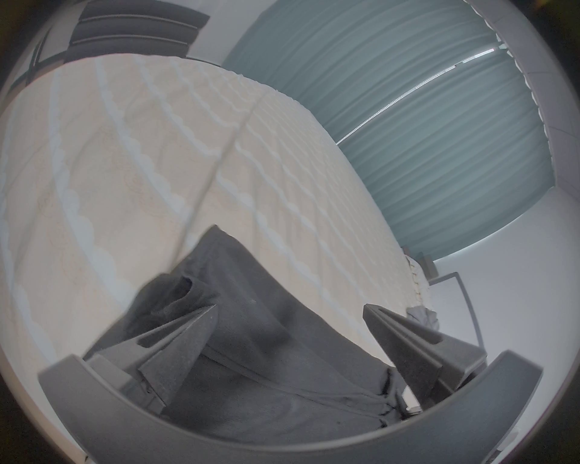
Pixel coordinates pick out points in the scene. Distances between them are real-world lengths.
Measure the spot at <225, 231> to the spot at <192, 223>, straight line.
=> Approx. 3.2 cm
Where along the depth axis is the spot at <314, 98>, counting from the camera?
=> Approx. 113.6 cm
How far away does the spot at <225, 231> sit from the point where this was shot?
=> Approx. 14.3 cm
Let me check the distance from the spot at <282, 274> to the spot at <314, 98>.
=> Approx. 160.0 cm
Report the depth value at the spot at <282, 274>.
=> Approx. 17.2 cm
